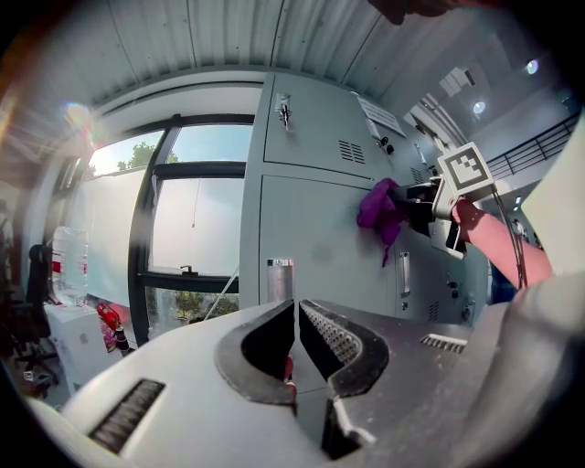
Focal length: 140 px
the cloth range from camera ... 9.2 inches.
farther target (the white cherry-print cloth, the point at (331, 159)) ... Not in the image.
